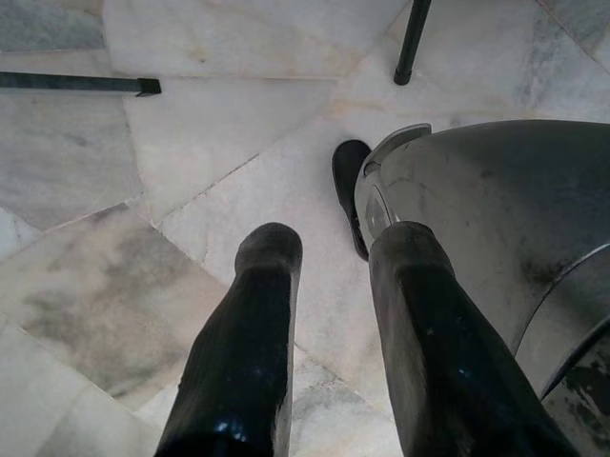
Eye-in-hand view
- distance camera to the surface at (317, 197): 582 mm
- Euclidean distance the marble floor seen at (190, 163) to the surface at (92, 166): 147 mm
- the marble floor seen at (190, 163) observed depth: 572 mm
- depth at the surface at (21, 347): 635 mm
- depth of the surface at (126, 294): 611 mm
